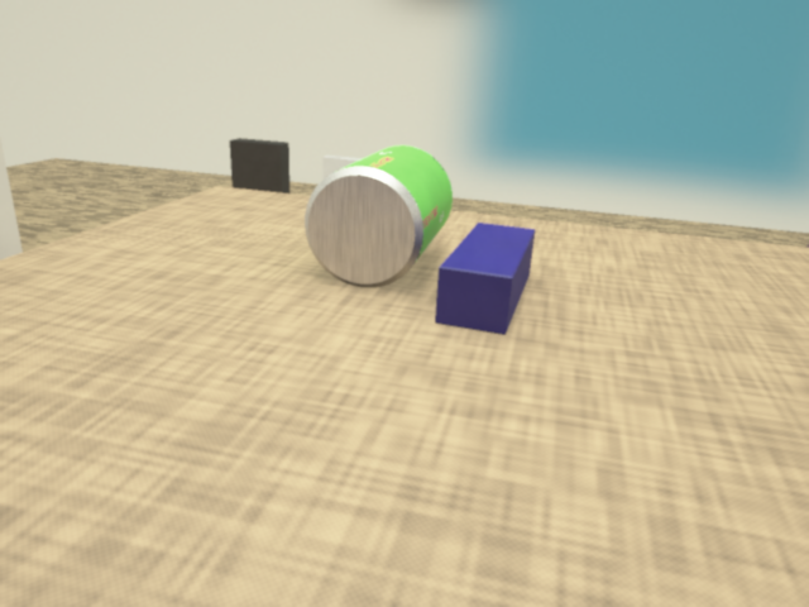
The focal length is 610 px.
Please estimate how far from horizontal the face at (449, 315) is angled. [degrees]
around 90°
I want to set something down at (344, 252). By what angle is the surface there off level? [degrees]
around 90°
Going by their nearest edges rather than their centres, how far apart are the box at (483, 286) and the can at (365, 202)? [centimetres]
around 2 cm
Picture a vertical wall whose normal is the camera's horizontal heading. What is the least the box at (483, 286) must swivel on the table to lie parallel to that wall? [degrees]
around 72°
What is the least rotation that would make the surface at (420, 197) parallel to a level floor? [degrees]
around 59°
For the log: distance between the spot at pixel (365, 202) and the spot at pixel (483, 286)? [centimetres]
around 9 cm
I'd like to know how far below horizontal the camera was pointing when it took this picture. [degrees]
around 22°
